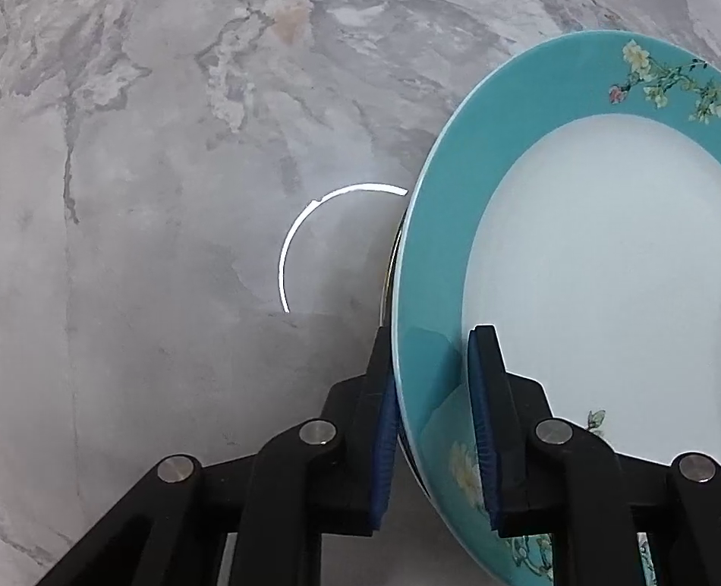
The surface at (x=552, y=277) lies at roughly 14 cm from the camera.
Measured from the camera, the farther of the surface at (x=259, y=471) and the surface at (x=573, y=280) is the surface at (x=573, y=280).
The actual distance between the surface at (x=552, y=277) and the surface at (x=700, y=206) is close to 8 cm.
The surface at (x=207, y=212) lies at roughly 15 cm from the camera.
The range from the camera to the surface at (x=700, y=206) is 15 cm.
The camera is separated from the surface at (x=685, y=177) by 15 cm.
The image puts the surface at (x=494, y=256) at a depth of 13 cm.
